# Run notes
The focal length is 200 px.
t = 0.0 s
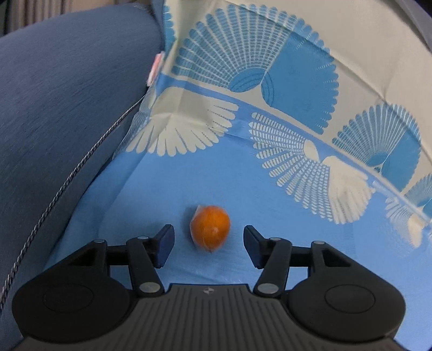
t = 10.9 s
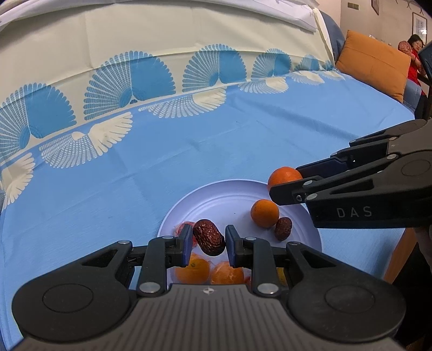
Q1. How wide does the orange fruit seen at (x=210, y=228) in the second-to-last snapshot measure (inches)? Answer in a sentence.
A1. I'd say 1.4 in.

